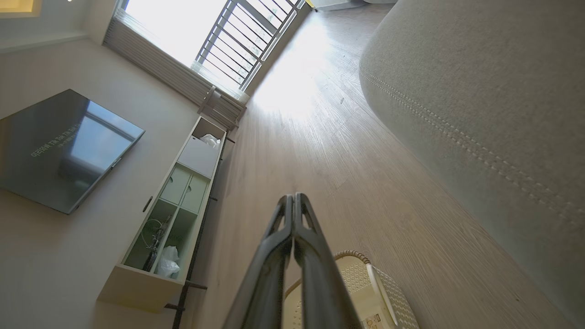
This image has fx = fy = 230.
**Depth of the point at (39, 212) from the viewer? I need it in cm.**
Its depth is about 125.8 cm.

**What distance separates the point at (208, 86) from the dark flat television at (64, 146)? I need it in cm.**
The distance is about 192.4 cm.

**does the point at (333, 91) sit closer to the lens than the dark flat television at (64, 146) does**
Yes

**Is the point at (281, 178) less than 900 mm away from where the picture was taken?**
No

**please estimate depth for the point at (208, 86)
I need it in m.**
Its depth is about 3.166 m.

